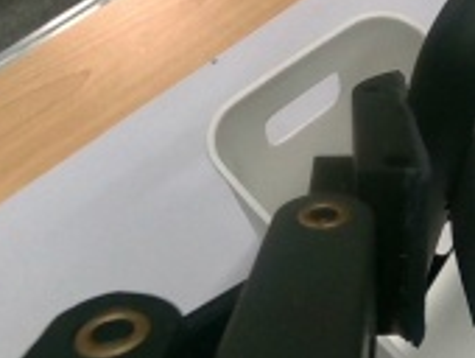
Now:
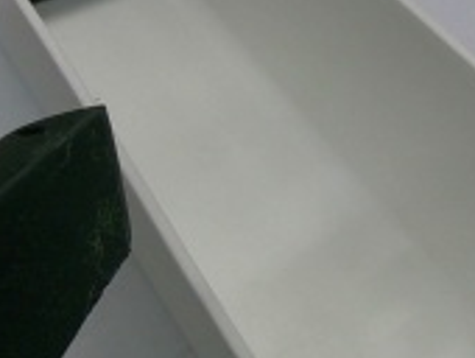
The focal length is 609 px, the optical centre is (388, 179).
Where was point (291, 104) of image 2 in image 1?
out of view
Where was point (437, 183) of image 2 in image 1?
out of view
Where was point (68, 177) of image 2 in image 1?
on the gripper
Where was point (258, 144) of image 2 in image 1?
out of view
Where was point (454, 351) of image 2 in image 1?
out of view
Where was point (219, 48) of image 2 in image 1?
out of view
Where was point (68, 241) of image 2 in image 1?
on the gripper
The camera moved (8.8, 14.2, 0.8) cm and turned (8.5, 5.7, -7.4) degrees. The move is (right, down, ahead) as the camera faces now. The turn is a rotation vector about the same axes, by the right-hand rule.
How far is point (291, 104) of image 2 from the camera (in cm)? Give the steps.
In image 1: out of view, so can't triangulate
Depth by eye ≈ 26.4 cm
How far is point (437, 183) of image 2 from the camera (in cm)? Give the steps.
In image 1: out of view, so can't triangulate
Depth by eye ≈ 20.7 cm
